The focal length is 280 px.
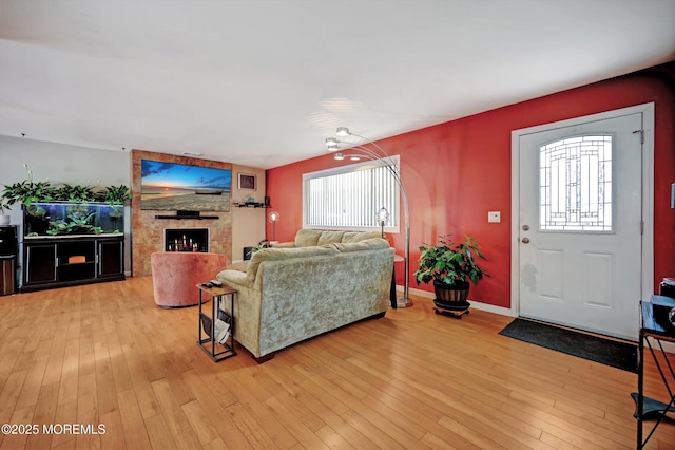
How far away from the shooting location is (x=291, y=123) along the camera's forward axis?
13.4ft

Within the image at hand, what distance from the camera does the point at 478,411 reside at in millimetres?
1762

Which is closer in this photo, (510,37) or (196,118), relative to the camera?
(510,37)

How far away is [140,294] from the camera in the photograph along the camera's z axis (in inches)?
175

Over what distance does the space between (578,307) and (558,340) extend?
20.4 inches

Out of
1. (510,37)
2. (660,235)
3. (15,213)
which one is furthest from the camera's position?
(15,213)

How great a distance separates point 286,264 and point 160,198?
5167 mm

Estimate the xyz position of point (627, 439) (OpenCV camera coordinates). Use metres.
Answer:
(1.59, 1.18, 1.53)

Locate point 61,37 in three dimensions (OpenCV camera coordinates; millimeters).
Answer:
(-2105, -1429, 2129)

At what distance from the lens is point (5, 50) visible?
2.29m

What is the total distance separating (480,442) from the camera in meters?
1.52

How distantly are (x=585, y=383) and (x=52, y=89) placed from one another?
18.5ft

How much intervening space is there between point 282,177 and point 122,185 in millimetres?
3381

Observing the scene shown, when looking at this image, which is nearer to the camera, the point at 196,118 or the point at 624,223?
the point at 624,223

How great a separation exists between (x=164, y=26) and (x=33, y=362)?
2875 mm

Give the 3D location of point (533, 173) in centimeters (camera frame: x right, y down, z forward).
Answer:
(228, -60, 325)

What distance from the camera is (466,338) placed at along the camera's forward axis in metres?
2.83

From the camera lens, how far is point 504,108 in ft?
11.3

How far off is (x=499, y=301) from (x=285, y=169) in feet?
18.3

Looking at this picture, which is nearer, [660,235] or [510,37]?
[510,37]

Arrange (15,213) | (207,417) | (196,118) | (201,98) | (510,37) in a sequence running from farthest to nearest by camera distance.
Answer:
(15,213), (196,118), (201,98), (510,37), (207,417)

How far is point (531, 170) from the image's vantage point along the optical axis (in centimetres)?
326

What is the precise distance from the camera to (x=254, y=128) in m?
4.36
